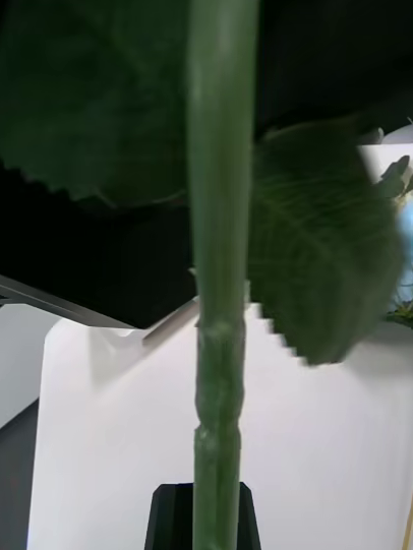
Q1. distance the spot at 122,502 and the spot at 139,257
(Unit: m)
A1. Somewhere around 0.387 meters.

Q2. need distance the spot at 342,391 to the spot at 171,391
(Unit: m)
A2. Roughly 0.215 meters.

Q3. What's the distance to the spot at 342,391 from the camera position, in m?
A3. That's 0.339 meters.

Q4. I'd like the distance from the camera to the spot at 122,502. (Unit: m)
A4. The camera is 0.382 meters from the spot at 122,502.

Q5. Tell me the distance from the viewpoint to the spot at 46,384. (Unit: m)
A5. 0.709 meters, roughly.

